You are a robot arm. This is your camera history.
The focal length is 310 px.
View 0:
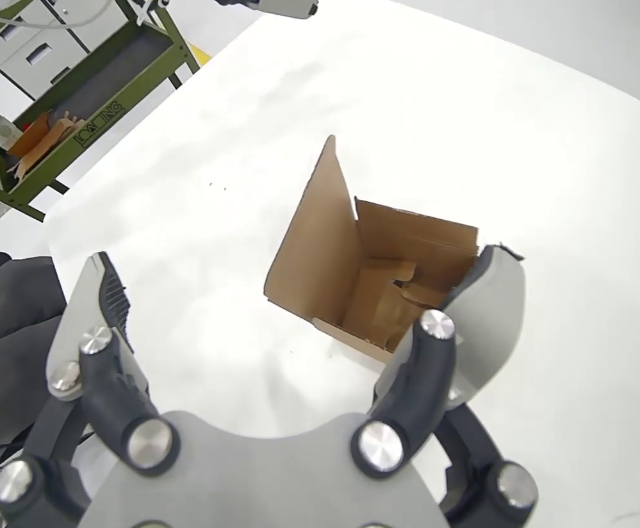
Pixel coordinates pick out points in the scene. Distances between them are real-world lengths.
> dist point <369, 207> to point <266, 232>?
About 6 inches
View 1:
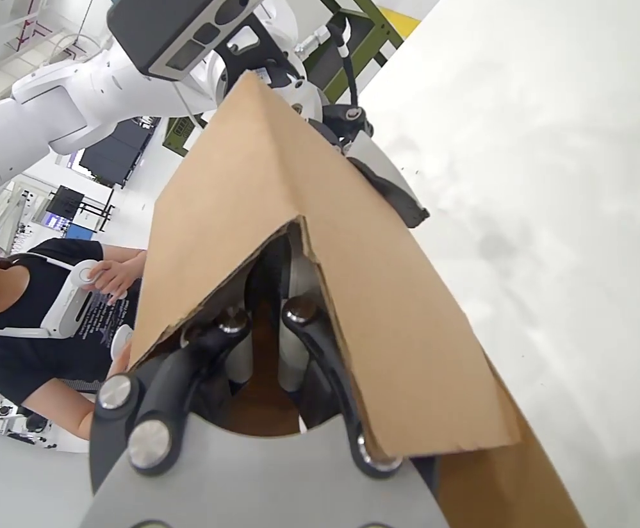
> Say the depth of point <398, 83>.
About 17 inches
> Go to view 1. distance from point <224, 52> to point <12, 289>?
About 28 inches
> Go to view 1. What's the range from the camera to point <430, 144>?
About 15 inches
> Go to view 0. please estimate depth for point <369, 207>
About 8 inches
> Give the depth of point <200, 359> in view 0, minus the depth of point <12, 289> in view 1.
-10 inches
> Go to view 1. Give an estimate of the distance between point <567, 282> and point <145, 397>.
About 12 inches
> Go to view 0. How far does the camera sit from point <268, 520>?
About 2 inches
